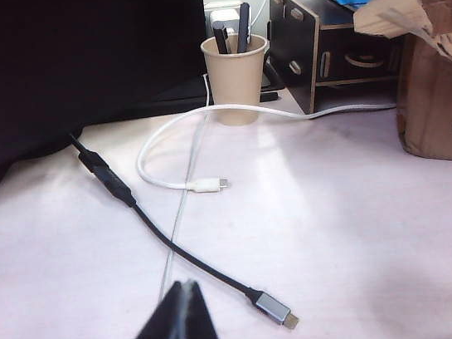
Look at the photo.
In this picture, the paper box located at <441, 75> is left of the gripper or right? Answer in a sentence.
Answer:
Pretty sure it's right.
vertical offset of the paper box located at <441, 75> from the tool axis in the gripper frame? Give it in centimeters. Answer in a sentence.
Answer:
Move the gripper 3.0 cm down.
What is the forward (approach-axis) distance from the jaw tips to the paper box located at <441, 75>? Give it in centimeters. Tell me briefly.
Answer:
Around 25.8 cm forward.
